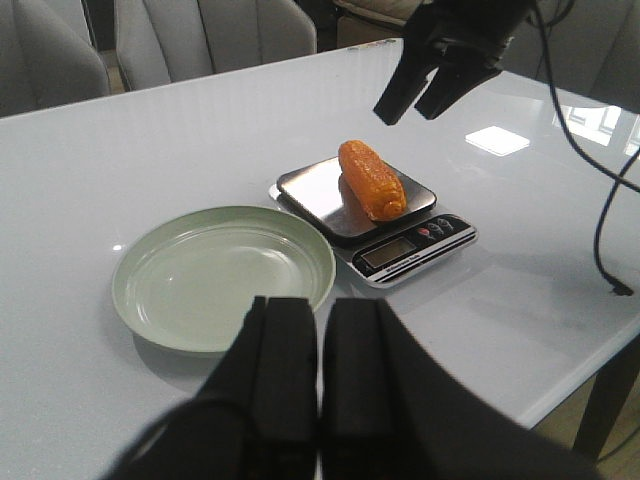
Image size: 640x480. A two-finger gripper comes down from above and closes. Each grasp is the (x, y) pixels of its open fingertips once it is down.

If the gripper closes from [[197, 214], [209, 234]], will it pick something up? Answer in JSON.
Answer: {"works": true}

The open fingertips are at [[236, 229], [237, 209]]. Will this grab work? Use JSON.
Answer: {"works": true}

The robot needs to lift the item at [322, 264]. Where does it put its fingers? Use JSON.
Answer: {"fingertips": [[177, 376], [190, 344]]}

